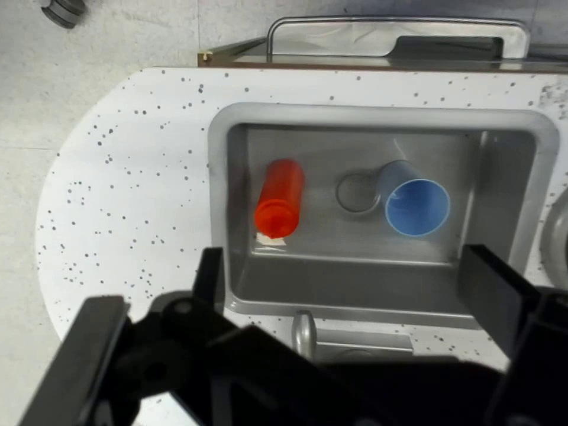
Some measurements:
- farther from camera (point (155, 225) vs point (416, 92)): point (155, 225)
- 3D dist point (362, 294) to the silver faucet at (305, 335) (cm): 8
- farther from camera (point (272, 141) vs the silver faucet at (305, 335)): point (272, 141)
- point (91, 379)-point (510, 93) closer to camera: point (91, 379)
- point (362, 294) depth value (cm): 38
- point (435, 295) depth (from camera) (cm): 38
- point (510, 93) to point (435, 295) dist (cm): 18
